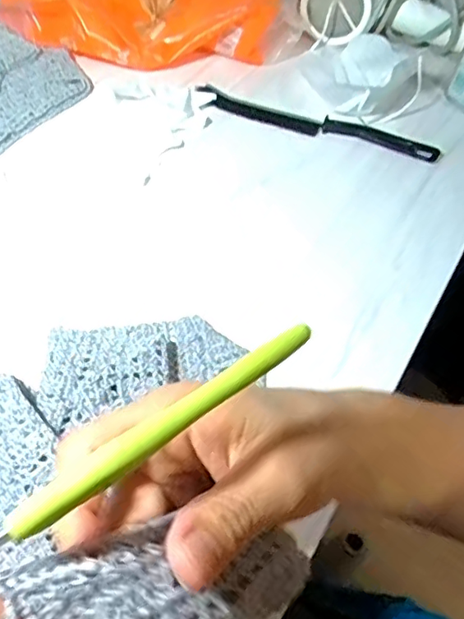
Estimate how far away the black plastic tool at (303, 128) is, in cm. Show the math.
Opposite edges: (195, 90), (441, 153)
Actual size across the view ≈ 22.9 cm
Size in pixels = √((441 − 195)² + (153 − 90)²) = 254 px
Focal length ≈ 580 px
Depth = focal length × actual size ÷ size in pixels = 580 × 22.9 ÷ 254 = 52.3 cm
